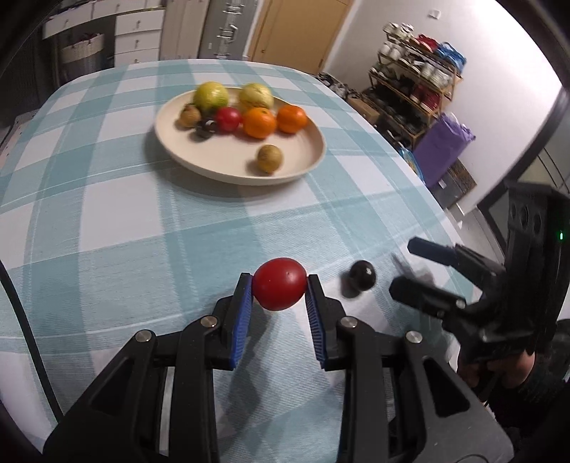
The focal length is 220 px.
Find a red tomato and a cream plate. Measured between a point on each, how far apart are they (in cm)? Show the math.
Red tomato: at (280, 282), depth ≈ 11.3 cm
Cream plate: at (224, 158), depth ≈ 21.5 cm
Offset across the image ≈ 11.3 cm
Depth offset = 21.5 − 11.3 = 10.2 cm
Distance = √(offset across the image² + depth offset²) = √(11.3² + 10.2²) = 15.2 cm
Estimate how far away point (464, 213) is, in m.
1.244
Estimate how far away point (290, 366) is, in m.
0.126
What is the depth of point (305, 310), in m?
0.154
